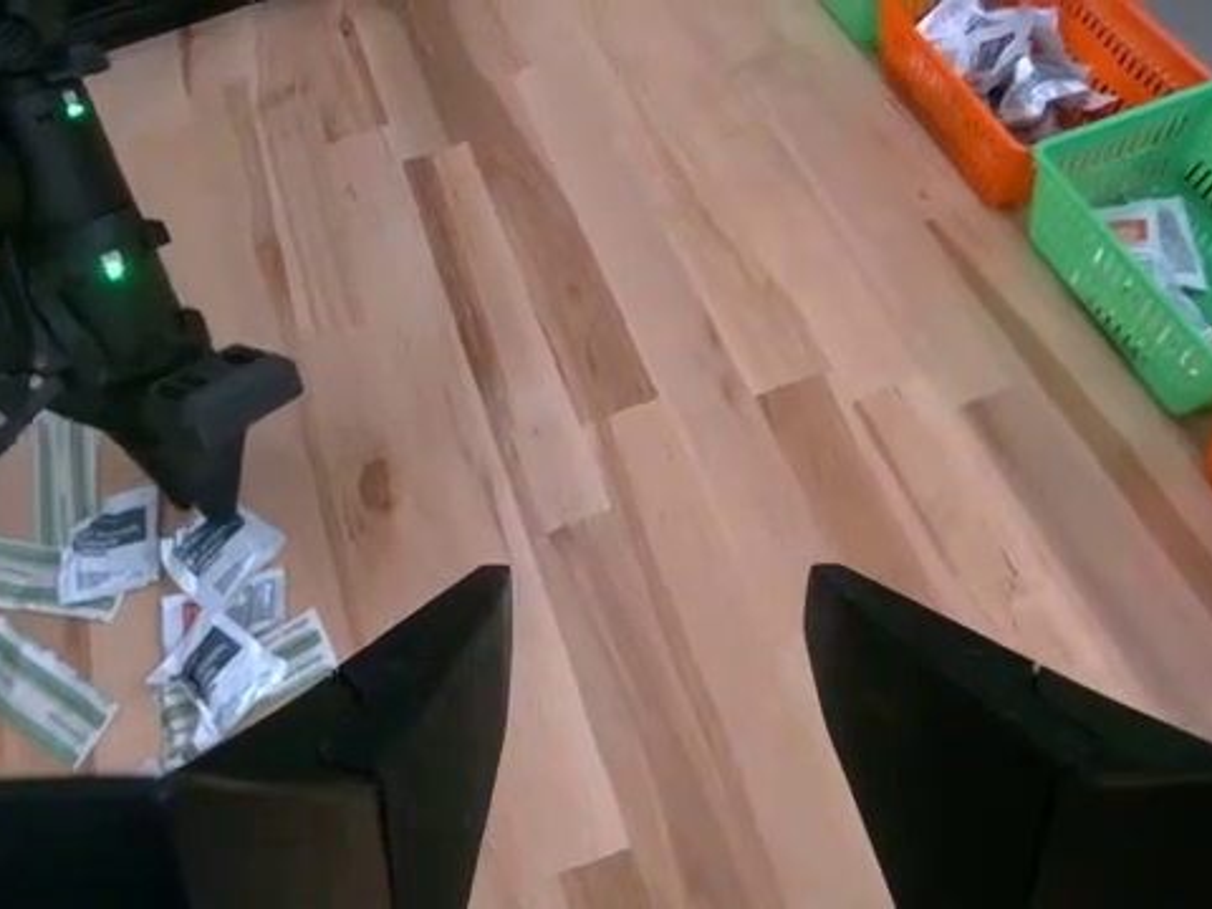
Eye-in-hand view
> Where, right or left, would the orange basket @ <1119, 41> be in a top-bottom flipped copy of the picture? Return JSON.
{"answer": "right"}
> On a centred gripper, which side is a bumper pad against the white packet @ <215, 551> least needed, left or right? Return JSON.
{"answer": "right"}
